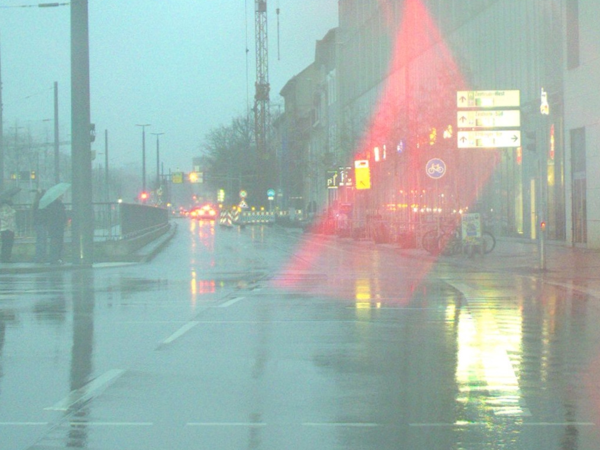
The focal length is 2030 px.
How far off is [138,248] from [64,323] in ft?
27.6

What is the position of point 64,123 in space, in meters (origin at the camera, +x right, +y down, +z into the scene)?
(-4.61, -1.96, 39.76)

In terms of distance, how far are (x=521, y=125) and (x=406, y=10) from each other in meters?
4.56

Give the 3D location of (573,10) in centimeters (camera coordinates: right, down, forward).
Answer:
(761, -592, 5626)

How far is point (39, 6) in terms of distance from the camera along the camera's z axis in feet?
129

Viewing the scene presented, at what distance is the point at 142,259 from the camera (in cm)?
4989

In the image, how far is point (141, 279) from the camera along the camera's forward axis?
53.0m

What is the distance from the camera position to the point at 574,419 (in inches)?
2222

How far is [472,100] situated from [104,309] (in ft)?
65.0

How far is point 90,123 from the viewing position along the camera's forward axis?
45561 millimetres

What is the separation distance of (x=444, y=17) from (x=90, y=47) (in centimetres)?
1414

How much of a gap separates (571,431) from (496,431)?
208cm

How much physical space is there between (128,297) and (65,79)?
44.7 ft

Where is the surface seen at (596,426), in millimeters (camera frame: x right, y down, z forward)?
(8213, 5539, 56120)

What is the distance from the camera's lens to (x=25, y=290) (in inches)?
1560

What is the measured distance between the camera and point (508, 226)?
186 feet

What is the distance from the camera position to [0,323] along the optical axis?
3957cm

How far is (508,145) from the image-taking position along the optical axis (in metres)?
56.7
